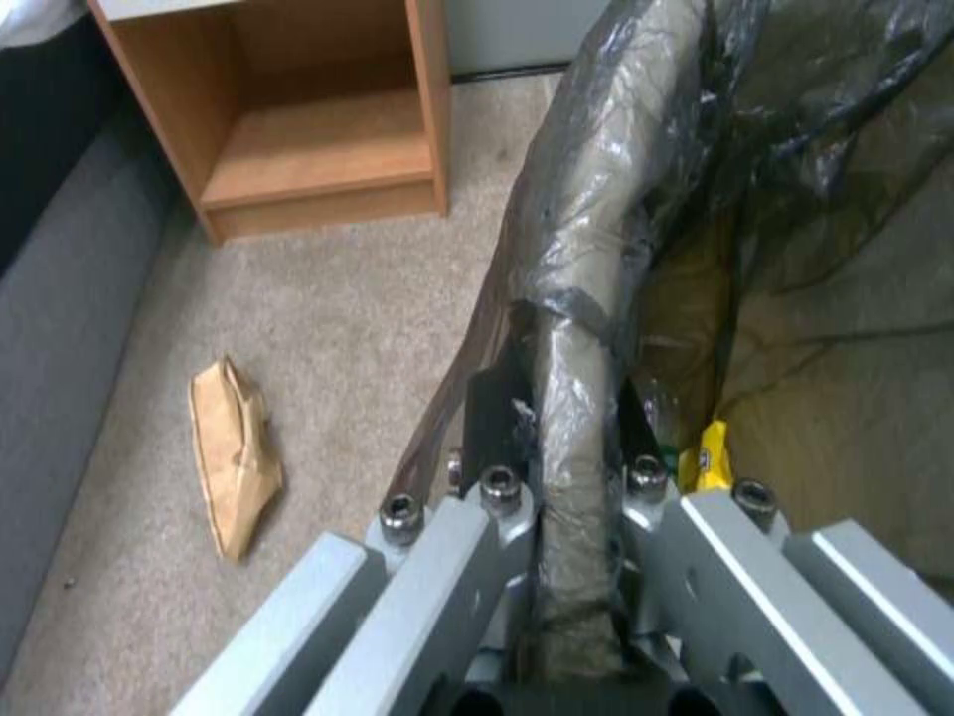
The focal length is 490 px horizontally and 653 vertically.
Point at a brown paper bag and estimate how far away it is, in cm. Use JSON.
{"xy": [239, 468], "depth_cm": 53.7}
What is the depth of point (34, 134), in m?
0.562
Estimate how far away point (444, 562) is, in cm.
7.5
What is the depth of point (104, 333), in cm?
66.3
